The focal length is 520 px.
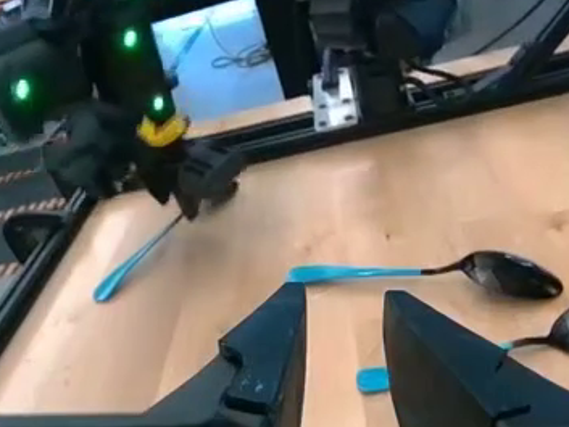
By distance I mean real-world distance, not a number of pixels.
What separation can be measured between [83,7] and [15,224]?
306 millimetres

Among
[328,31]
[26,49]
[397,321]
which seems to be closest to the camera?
[397,321]

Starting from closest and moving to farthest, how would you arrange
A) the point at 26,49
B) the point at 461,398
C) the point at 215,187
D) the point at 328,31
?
the point at 461,398
the point at 26,49
the point at 215,187
the point at 328,31

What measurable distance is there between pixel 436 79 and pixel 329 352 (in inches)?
15.39

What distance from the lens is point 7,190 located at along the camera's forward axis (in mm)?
2918

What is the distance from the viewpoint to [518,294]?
1.096 ft

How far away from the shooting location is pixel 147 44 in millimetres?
399

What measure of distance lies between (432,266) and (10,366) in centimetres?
34.5

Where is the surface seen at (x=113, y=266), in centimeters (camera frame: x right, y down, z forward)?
(-16.4, 5.2, 51.2)

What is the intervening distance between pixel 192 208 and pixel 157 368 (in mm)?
168

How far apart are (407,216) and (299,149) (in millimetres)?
194

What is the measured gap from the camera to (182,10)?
3.502 ft

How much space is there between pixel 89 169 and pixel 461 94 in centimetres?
39.4

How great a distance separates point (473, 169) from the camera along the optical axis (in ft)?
1.578

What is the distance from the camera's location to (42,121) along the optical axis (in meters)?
0.369

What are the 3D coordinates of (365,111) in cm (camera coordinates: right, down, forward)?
(9.1, -11.4, 58.7)

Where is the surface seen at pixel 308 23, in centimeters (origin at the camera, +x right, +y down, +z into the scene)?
(5.1, -39.3, 108.3)

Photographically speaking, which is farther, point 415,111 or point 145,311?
point 415,111

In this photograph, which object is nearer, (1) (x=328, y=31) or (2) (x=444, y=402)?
(2) (x=444, y=402)

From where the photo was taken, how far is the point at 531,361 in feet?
0.973

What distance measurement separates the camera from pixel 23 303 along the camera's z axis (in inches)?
19.26

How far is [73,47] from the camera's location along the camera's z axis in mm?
370

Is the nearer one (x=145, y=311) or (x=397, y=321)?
(x=397, y=321)
